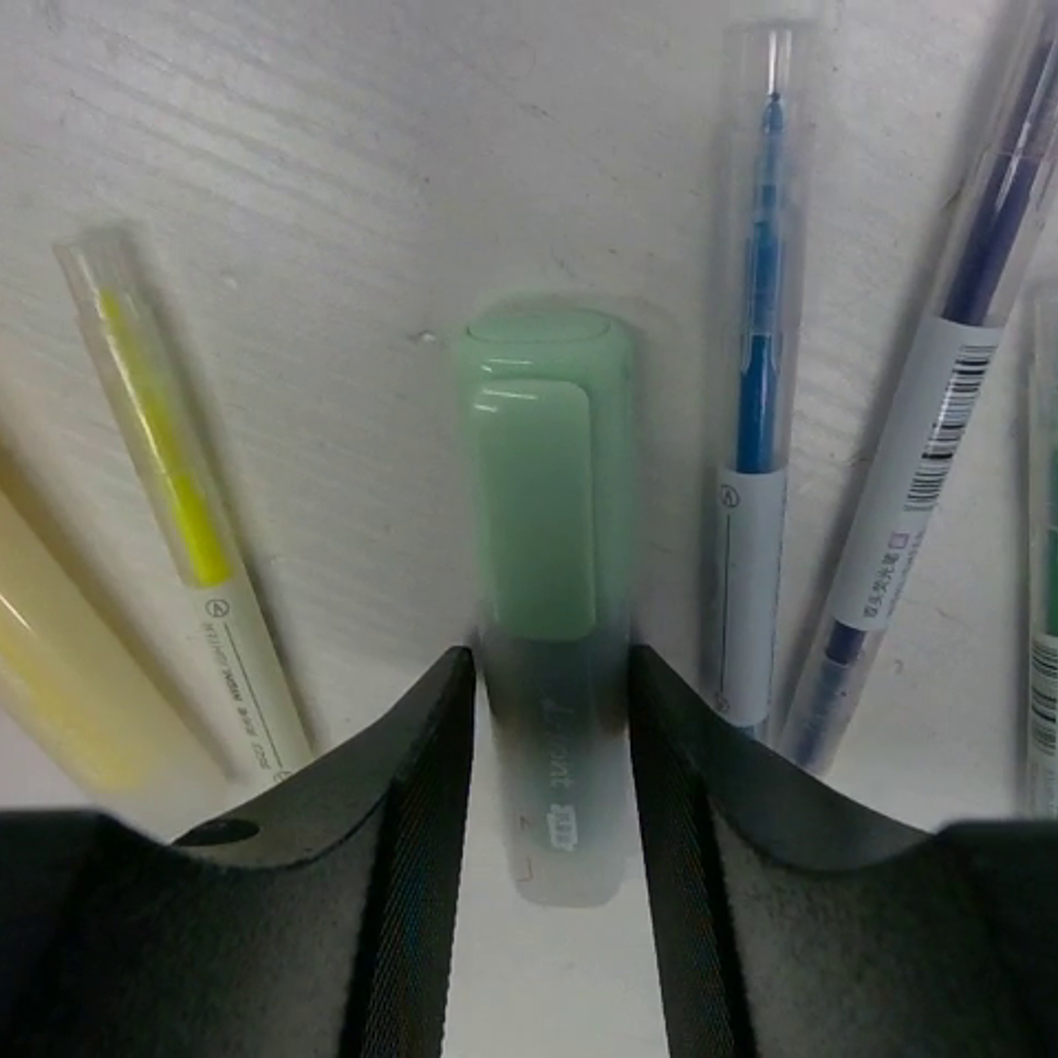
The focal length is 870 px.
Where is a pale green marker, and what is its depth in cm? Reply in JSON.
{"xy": [545, 373], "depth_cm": 10.5}
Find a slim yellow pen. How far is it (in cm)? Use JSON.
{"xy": [256, 717], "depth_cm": 15.8}
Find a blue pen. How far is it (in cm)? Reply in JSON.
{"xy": [765, 153], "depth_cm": 10.2}
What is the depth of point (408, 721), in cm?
10.8
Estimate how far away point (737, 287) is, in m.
0.111
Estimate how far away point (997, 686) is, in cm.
14.6
